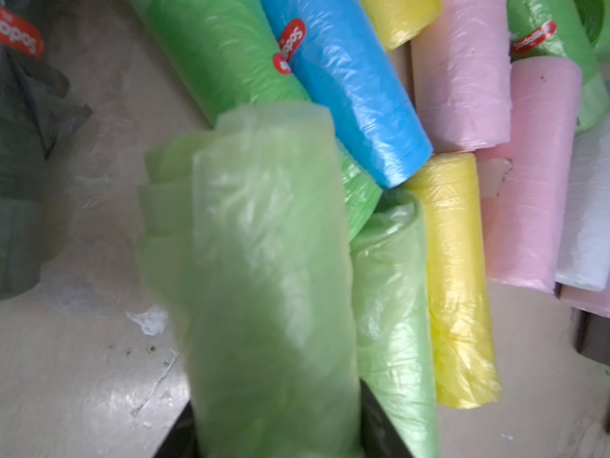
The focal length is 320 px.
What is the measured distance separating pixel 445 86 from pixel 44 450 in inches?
9.91

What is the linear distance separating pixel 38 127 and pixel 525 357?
1.121ft

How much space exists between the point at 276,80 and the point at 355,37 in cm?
4.2

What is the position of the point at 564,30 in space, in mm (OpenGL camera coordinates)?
(163, 118, -207)

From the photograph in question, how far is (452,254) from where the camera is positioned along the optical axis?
175 mm

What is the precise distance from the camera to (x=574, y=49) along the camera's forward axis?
0.697 feet

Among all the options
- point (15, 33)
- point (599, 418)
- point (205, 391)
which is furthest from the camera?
point (599, 418)

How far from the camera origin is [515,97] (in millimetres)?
201

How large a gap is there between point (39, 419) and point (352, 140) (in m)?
0.175

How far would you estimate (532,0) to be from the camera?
198 millimetres

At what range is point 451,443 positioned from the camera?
0.242m

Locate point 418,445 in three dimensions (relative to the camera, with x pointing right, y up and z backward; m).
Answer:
(0.053, -0.095, -0.161)

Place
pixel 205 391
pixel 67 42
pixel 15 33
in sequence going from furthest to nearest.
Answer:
1. pixel 67 42
2. pixel 15 33
3. pixel 205 391

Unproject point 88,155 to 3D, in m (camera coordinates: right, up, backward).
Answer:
(-0.093, 0.030, -0.130)

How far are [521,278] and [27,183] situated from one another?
241mm

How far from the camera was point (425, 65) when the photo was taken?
0.182m

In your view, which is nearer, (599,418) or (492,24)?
(492,24)

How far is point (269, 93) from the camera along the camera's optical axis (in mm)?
120

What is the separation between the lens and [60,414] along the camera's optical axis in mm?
134

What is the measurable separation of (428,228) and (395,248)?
0.040 meters

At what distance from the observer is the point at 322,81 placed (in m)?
0.136

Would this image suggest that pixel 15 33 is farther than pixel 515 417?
No

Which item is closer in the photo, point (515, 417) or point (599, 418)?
point (515, 417)
